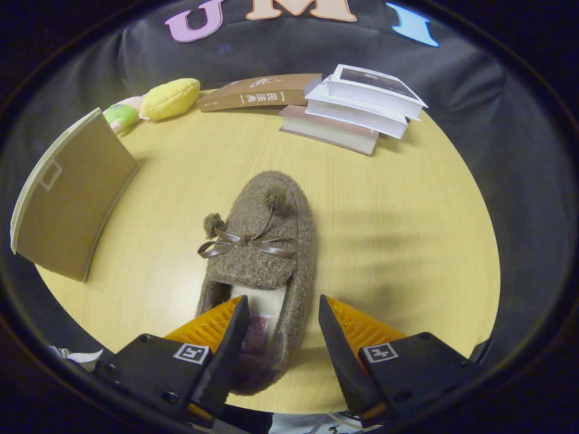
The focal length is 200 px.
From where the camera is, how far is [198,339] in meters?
0.080

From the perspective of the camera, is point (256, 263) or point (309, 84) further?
point (309, 84)

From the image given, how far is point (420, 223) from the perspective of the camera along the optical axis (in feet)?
0.751

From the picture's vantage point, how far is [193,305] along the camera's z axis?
0.605 feet

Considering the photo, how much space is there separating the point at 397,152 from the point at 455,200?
0.140 m

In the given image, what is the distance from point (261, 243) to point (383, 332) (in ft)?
0.376

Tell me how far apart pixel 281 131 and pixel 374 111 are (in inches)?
6.49

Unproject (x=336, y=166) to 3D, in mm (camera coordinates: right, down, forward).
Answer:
(69, -86, 278)

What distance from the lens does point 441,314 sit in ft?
0.534

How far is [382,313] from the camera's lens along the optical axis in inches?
6.89

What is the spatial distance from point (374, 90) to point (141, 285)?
1.562 ft

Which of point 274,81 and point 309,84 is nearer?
point 309,84

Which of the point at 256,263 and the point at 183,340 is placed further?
the point at 256,263

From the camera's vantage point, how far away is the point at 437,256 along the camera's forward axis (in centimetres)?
20.3

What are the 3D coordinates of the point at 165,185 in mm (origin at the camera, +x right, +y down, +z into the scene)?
(-206, -61, 280)

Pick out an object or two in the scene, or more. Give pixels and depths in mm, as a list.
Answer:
- worktop [394, 240]: 219 mm
- brown slipper [261, 252]: 151 mm
- books [351, 108]: 258 mm

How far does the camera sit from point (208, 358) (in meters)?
0.062

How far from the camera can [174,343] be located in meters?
0.065
